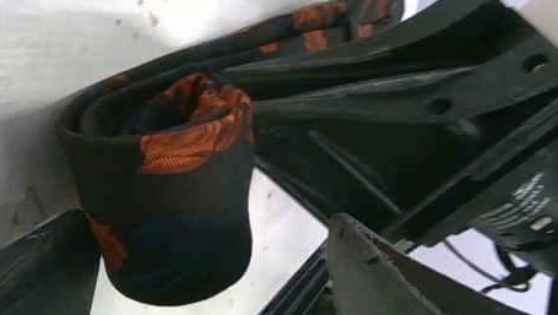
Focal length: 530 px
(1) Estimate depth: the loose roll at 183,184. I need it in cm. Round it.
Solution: 13 cm.
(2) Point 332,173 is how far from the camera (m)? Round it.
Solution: 0.21 m.
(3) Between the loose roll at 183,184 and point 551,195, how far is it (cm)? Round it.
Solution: 17 cm.
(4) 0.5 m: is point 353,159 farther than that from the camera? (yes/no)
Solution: No.
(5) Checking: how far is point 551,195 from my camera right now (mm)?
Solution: 230 mm.
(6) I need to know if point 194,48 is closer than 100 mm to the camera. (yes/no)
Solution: No.
